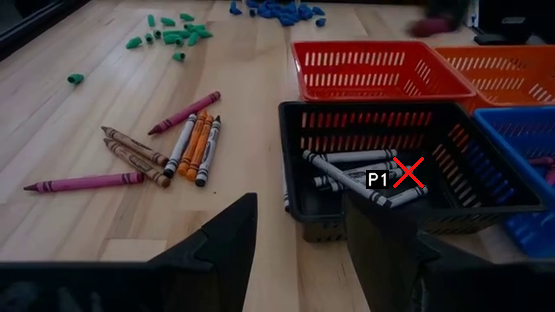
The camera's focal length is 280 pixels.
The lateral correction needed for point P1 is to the right.
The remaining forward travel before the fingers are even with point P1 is 12.9 centimetres.
